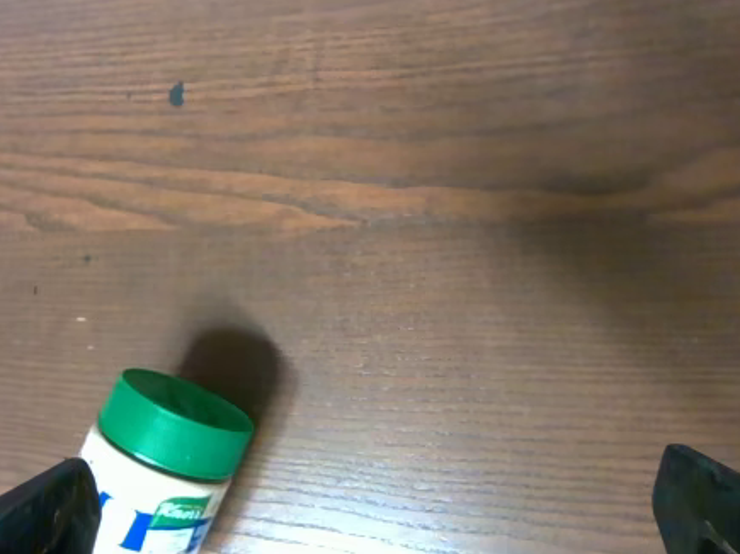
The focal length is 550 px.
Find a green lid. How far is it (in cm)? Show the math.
Position in the image: (179, 429)
Opposite edges: (110, 395), (240, 455)
Apparent size = √((240 - 110)² + (455 - 395)²) = 143 px
Real size ≈ 6.2 cm
Distance = focal length · real size / apparent size = 550 · 6.2 / 143 = 23.8 cm
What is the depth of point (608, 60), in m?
0.275
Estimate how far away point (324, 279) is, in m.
0.288
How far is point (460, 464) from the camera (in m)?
0.260
